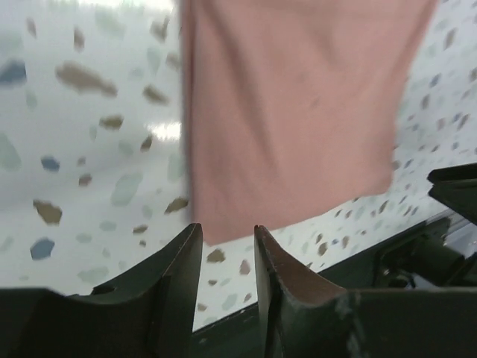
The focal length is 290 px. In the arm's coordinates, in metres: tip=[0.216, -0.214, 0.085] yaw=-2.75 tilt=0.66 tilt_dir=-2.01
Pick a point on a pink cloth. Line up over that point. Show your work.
Pink cloth: at (295, 82)
Going straight down, the gripper lands at: (176, 176)
Error right in the picture ≈ 0.104 m
Error up in the picture ≈ 0.062 m
Picture right, in the arm's axes = (cos(yaw), sin(yaw)) = (cos(-2.75), sin(-2.75)) = (-0.924, -0.382)
Picture up, in the arm's axes = (-sin(yaw), cos(yaw)) = (0.382, -0.924)
Move = error right × picture right + error up × picture up = 0.104 × (-0.924, -0.382) + 0.062 × (0.382, -0.924) = (-0.072, -0.097) m
New position = tip + move = (0.216, -0.214) + (-0.072, -0.097) = (0.144, -0.311) m
Length of the move = √((-0.072)² + (-0.097)²) = 0.121 m
Lined up before moving (within 0.02 m)? 0.121 ≥ 0.02, so no
